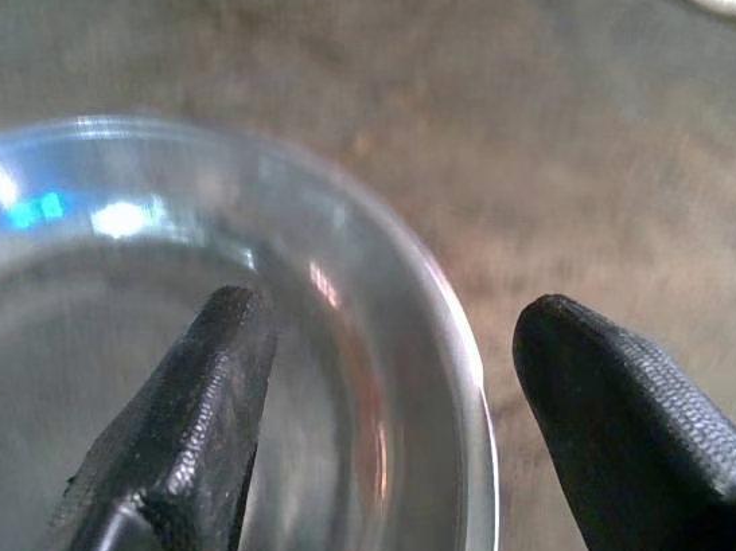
Query: Find the distance between point (627,522) and the camera. Roughly is fine. Tell me briefly.
Result: Approximately 7 cm.
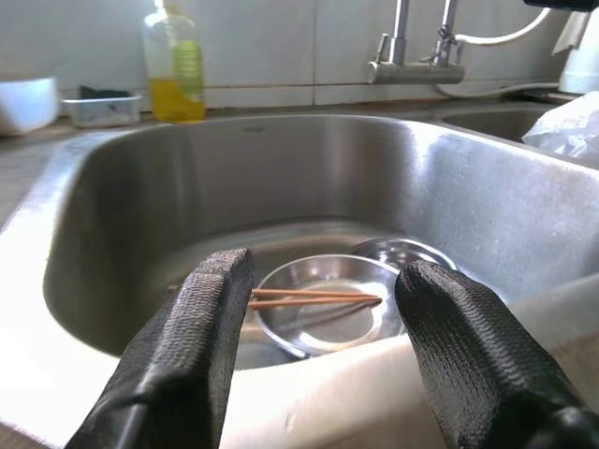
Query: Find the distance between point (96,177) and the camera. Roughly is fine. Tell me briefly.
Result: Approximately 36 cm.
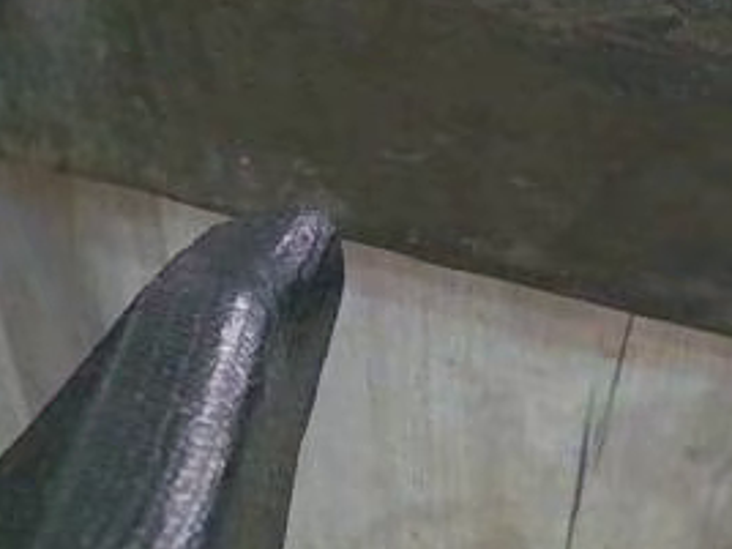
Query: Find the distance between point (236,80) and the camera. Roughly is fine. Tell me briefly.
Result: Approximately 23 cm.
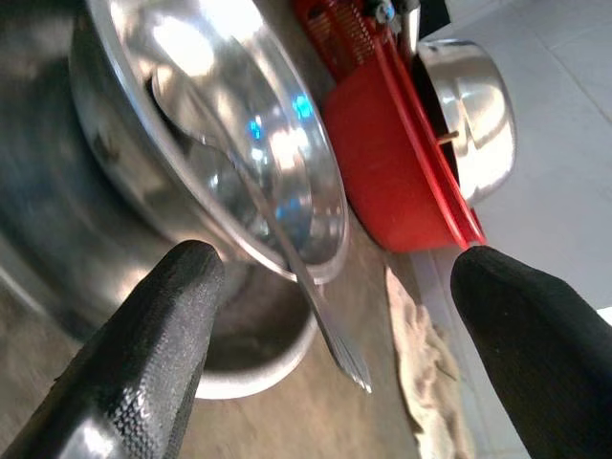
Query: Find the distance between point (498,345) and the camera. Roughly is fine. Tell me briefly.
Result: Approximately 8 cm.
